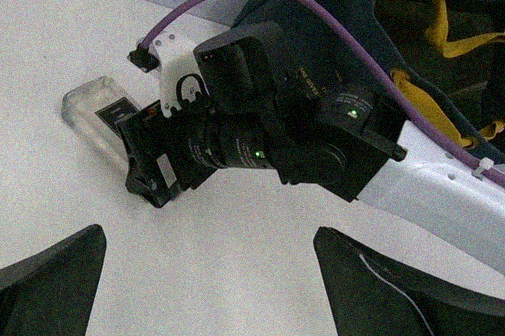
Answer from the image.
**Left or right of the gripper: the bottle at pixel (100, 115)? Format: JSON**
{"value": "left"}

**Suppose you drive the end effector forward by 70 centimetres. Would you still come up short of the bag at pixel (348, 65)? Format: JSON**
{"value": false}

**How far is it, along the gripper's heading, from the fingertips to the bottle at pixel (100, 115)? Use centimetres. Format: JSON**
{"value_cm": 26.5}

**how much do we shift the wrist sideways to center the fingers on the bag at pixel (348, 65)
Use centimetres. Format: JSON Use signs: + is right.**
{"right_cm": 18.4}

